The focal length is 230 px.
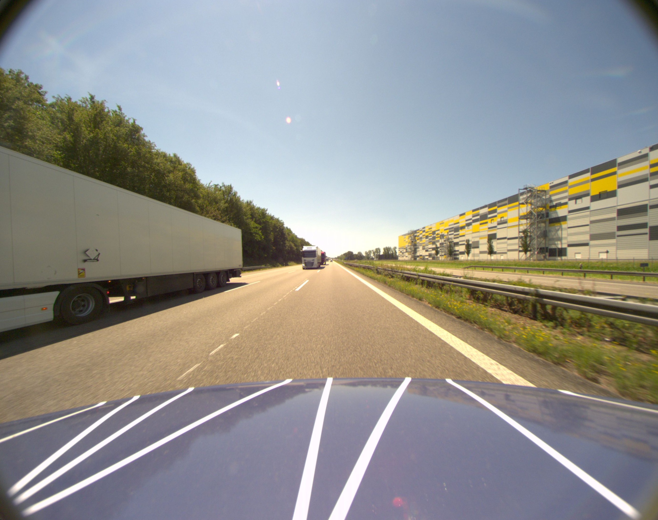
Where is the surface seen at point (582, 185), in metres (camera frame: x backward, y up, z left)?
(-71.26, 23.71, -77.74)

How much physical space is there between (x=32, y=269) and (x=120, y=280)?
2.14 meters

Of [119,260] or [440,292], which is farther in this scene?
[440,292]

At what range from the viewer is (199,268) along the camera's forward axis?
1157cm

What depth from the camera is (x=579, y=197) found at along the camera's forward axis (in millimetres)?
72071

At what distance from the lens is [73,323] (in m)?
5.90

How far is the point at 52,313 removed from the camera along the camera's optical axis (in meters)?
5.41

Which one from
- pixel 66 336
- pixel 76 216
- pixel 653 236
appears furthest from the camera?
pixel 653 236

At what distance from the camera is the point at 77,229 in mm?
6012

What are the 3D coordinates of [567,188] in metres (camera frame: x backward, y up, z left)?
(-75.88, 24.45, -77.91)

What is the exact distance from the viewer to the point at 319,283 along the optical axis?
15812mm

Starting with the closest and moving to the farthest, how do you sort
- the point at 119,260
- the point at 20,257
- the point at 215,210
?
the point at 20,257, the point at 119,260, the point at 215,210

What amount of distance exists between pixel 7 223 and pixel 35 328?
2304 millimetres

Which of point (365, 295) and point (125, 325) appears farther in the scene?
point (365, 295)

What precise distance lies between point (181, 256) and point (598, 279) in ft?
101

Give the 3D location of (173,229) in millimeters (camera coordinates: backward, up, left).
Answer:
(-9746, 1407, 6613)

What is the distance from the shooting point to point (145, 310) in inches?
329

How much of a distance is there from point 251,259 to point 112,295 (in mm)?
42305

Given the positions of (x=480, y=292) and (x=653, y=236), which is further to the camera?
(x=653, y=236)

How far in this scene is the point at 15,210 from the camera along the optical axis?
4851 millimetres

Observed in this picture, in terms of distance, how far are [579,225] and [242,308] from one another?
104m

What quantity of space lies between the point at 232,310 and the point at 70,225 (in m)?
4.63

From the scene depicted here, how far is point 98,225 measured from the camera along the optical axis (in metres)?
6.56
